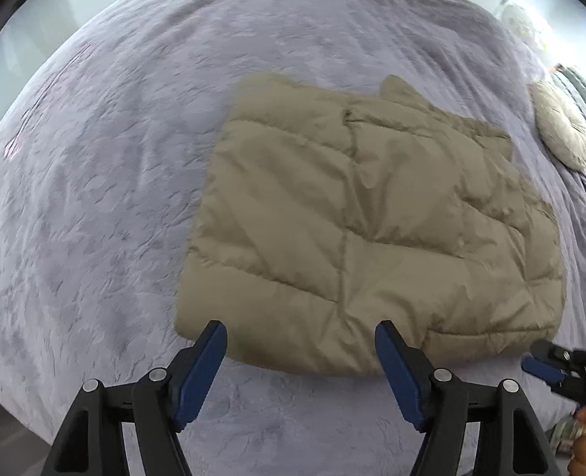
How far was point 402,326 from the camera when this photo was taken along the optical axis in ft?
0.550

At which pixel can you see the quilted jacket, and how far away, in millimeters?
[372, 224], 189 millimeters

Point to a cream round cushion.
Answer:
[562, 126]

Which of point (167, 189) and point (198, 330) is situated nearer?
point (198, 330)

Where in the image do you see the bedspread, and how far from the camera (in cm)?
(94, 224), 20.0 cm

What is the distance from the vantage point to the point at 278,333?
149 mm

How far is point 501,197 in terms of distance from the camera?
210 millimetres

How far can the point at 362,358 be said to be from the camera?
15.9 cm

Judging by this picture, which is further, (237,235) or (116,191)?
(116,191)

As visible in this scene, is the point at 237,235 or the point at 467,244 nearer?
the point at 237,235

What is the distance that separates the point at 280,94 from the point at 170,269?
190 mm

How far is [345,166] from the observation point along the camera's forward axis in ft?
0.626

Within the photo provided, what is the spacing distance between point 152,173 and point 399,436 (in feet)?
1.222

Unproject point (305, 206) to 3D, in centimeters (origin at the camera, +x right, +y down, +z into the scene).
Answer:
(0.9, -2.2, 17.6)

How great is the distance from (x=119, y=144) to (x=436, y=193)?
0.332 metres

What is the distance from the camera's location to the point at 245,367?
0.189m

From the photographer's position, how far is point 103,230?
20.1cm

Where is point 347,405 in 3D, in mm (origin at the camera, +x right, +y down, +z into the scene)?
(49, 151, 190)

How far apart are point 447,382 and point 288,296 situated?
112 mm

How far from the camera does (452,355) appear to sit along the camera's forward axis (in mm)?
179
